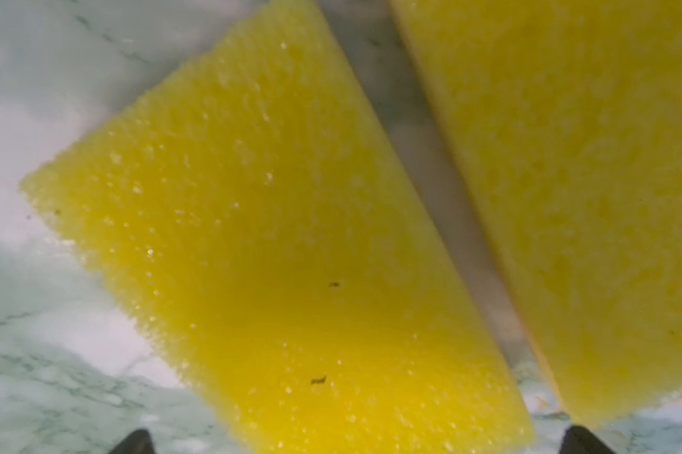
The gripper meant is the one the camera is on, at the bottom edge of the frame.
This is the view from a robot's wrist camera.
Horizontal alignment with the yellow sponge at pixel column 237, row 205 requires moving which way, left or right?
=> left
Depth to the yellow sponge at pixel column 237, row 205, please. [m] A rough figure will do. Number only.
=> 0.09
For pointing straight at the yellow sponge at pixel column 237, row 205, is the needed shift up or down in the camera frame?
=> up
